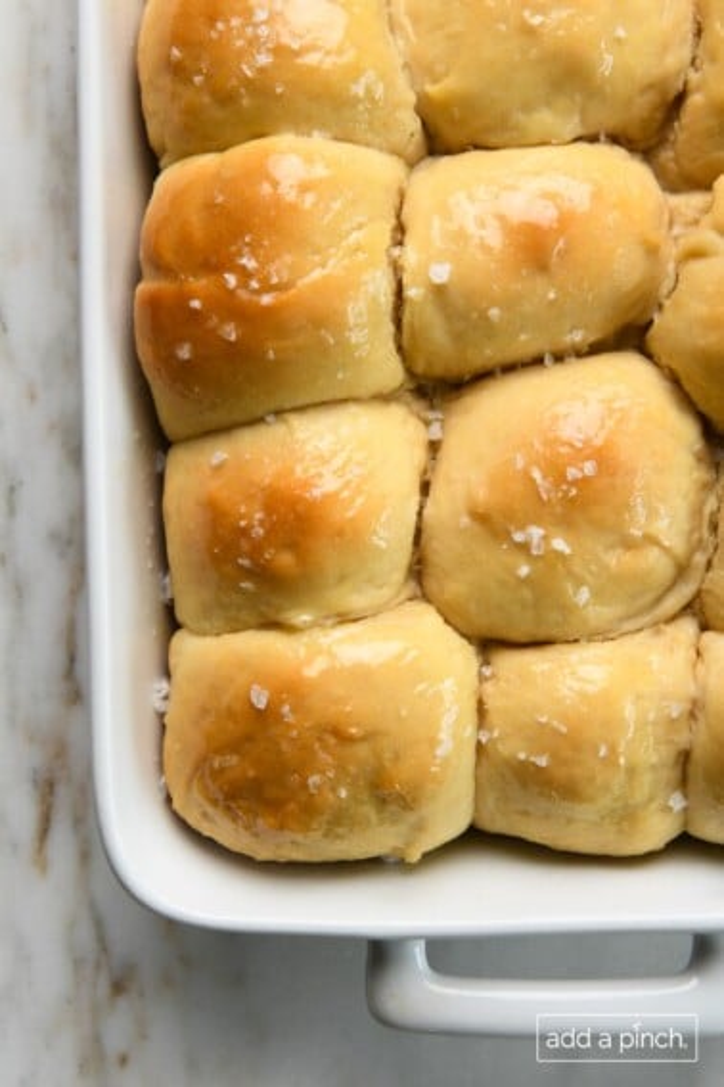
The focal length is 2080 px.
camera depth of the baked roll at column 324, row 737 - 45.1 centimeters.
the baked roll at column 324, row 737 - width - 6.8 centimeters.
